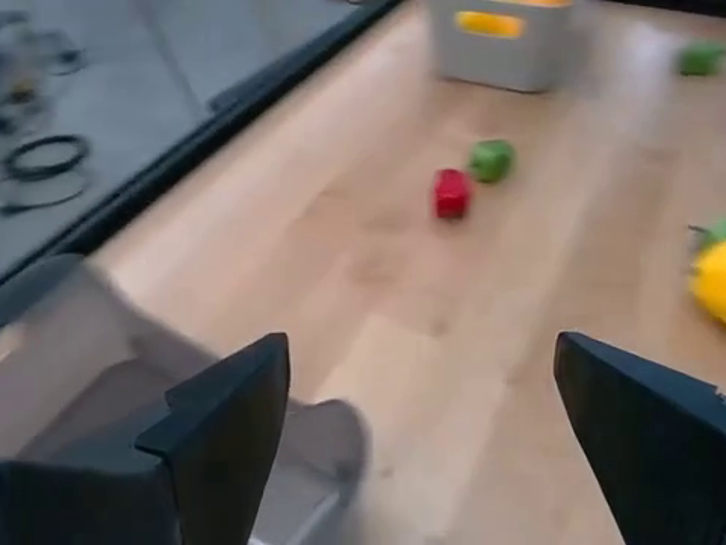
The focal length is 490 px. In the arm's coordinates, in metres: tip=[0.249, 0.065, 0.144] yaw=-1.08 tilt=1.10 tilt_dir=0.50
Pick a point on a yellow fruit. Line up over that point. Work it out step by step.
Yellow fruit: at (492, 23)
Spot straight below the gripper: below the picture
Error right in the picture ≈ 0.091 m
Error up in the picture ≈ 0.402 m
Picture right, in the arm's axes = (cos(yaw), sin(yaw)) = (cos(-1.08), sin(-1.08)) = (0.471, -0.882)
Picture up, in the arm's axes = (-sin(yaw), cos(yaw)) = (0.882, 0.471)
Move = error right · picture right + error up · picture up = 0.091 · (0.471, -0.882) + 0.402 · (0.882, 0.471) = (0.397, 0.109) m
Goal = tip + move = (0.249, 0.065) + (0.397, 0.109) = (0.646, 0.174) m
Distance to move = √(0.397² + 0.109²) = 0.412 m
Lined up before moving (within 0.02 m)? 0.412 ≥ 0.02, so no
